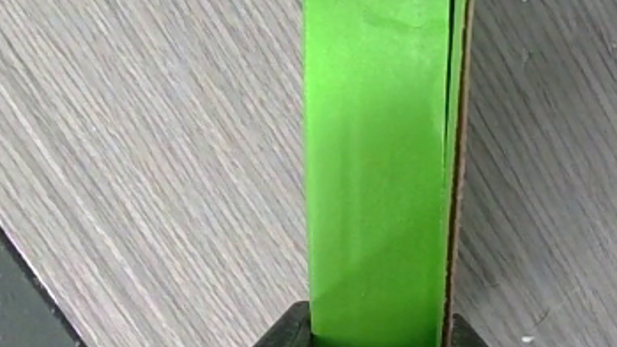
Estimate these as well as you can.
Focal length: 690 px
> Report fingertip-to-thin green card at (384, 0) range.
0.07 metres
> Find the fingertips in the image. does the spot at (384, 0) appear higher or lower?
higher
